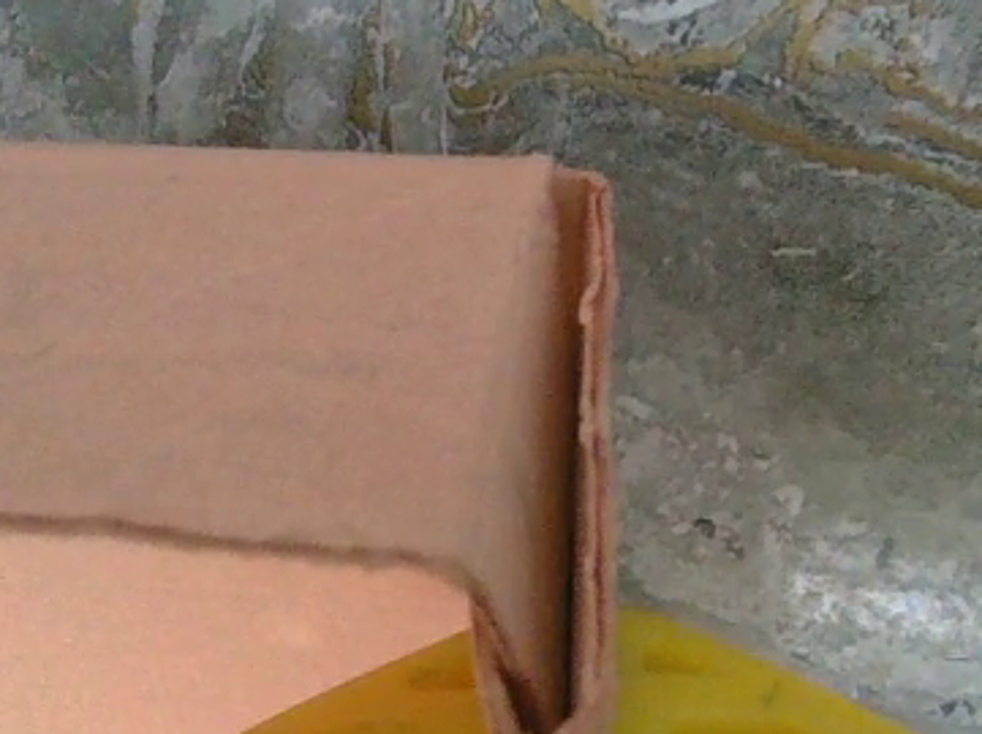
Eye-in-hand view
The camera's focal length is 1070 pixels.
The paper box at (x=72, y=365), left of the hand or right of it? It's left for the paper box at (x=72, y=365).
